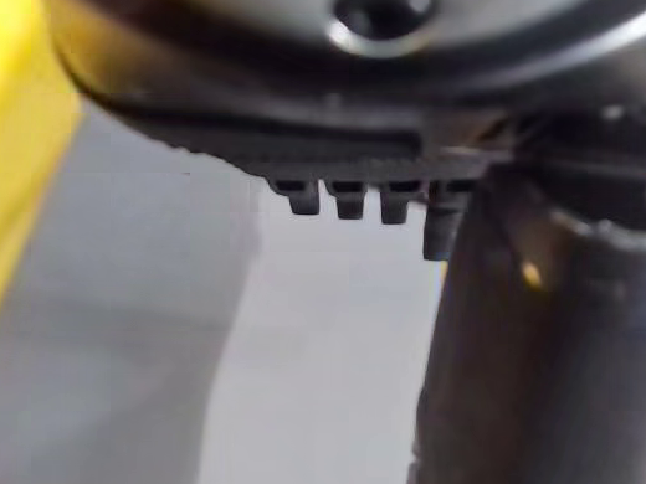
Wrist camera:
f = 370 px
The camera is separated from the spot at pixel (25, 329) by 6.8 inches.
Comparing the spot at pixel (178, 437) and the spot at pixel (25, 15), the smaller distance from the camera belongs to the spot at pixel (25, 15).
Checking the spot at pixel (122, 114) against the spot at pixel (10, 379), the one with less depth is the spot at pixel (122, 114).
